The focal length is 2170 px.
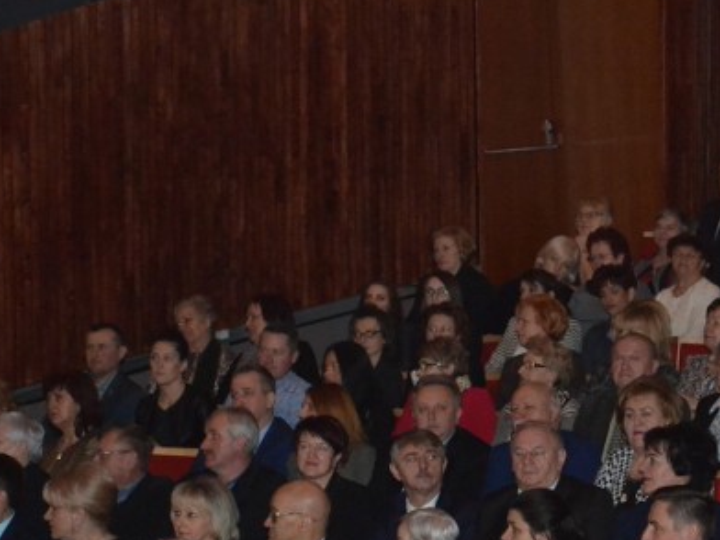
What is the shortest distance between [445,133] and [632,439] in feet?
16.6

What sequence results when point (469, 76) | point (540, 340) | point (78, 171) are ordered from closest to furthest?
point (540, 340) < point (78, 171) < point (469, 76)

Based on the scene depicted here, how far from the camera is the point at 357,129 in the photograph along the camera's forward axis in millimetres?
11110

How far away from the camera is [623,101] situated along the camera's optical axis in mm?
12556

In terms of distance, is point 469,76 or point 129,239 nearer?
point 129,239

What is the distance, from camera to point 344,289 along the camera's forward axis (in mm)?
11109

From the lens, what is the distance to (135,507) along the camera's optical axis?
7116 mm

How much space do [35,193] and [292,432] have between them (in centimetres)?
219

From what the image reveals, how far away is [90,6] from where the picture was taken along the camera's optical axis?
9.70m

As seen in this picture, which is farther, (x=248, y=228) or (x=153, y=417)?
(x=248, y=228)

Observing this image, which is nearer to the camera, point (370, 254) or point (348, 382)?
point (348, 382)

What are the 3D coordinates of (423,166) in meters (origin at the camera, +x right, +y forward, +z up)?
(0.34, 11.54, 0.55)

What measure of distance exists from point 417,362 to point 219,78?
2500mm

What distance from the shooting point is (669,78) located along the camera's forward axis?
12.4 m

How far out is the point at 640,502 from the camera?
6.47 metres

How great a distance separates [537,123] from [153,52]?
3026 millimetres

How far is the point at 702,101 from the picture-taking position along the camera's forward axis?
43.4 feet

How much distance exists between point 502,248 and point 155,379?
3.84m

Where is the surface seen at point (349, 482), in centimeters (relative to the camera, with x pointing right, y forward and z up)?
(-3, 705, -69)

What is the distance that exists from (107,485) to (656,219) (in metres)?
5.40

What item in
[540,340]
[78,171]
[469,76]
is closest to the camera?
[540,340]

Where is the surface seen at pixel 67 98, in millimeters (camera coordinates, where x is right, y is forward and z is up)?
(-1277, 9621, 748)

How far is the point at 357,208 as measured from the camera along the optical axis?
36.6 feet
